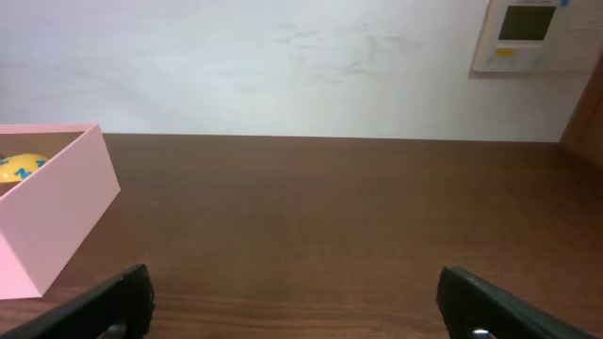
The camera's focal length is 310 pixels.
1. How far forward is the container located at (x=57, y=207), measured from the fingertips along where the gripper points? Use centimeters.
18.9 centimeters
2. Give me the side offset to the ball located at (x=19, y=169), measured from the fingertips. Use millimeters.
left 333 millimeters
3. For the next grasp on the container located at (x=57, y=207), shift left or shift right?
left
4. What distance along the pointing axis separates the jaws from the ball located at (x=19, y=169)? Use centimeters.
25.1 centimeters
